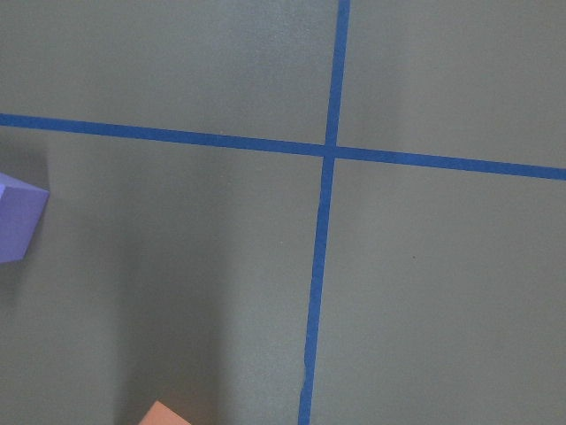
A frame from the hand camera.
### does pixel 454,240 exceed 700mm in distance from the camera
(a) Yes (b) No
b

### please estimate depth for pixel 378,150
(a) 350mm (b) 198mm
a

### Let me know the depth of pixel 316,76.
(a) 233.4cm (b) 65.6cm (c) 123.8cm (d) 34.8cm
d

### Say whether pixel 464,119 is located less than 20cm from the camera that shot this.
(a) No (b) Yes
a

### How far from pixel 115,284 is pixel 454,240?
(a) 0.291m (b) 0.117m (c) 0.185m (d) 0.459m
a

